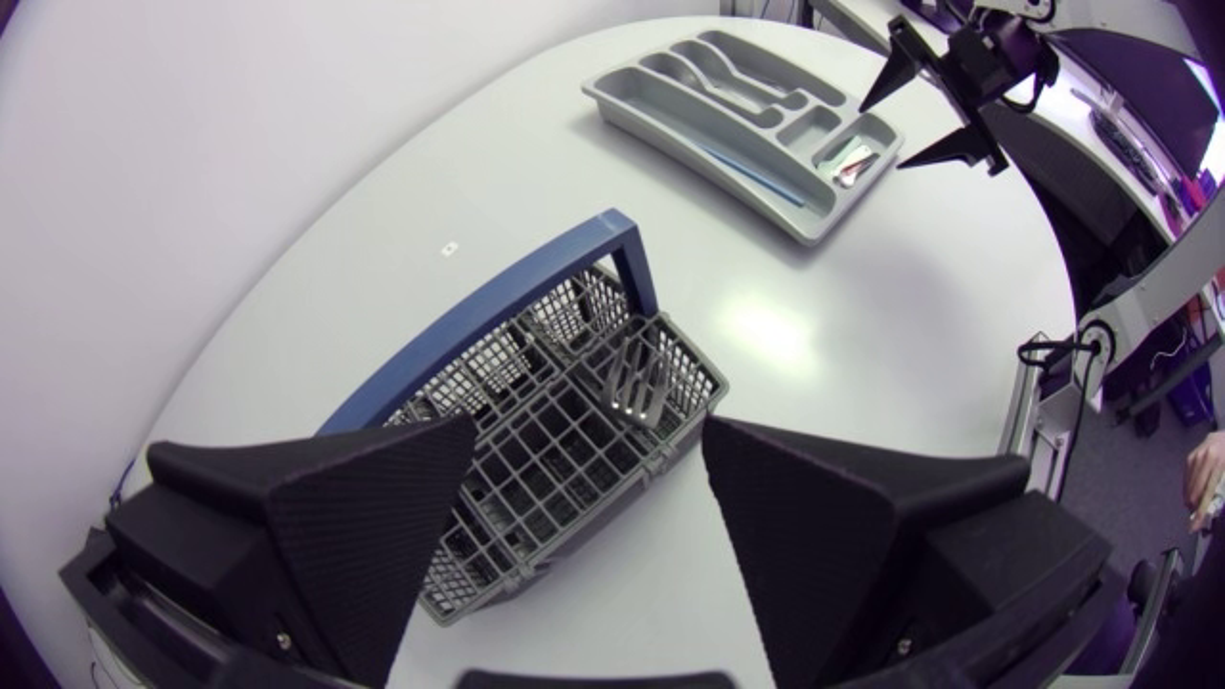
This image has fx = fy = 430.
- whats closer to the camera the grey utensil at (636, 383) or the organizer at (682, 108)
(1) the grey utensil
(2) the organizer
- (1) the grey utensil
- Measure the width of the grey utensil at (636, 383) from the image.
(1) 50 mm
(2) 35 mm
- (2) 35 mm
